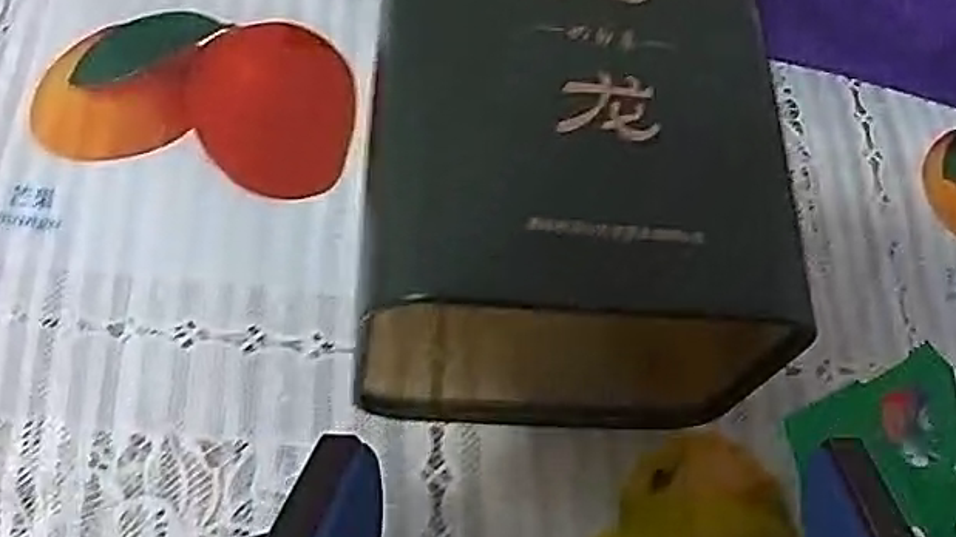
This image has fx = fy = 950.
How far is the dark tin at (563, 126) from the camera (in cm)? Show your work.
Real size ≈ 7.7 cm
Endpoints: (369, 116), (783, 139)
Size in pixels = √((783 - 369)² + (139 - 116)²) = 415 px
Depth = focal length · real size / size in pixels = 950 · 7.7 / 415 = 17.6 cm
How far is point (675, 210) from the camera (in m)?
0.164
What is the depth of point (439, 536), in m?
0.186
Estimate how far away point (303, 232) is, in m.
0.211
